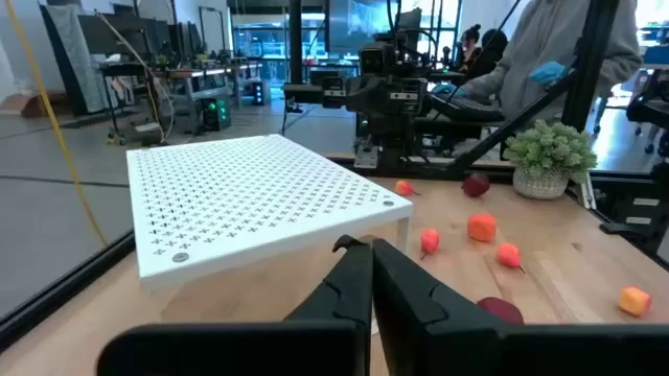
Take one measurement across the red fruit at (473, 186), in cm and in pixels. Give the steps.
Physical span ≈ 5.2 cm
Edges: (464, 193), (487, 177)
Span in the image = √((487 - 464)² + (193 - 177)²) = 28 px
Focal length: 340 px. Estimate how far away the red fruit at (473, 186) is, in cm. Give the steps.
Distance from the camera = focal length · physical span / span in the image = 340 · 5.2 / 28 = 63.1 cm
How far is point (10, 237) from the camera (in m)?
2.150
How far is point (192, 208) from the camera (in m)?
0.283
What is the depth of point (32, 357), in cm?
30.5
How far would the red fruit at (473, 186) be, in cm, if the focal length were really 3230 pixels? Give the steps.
Distance from the camera = focal length · physical span / span in the image = 3230 · 5.2 / 28 = 599.9 cm
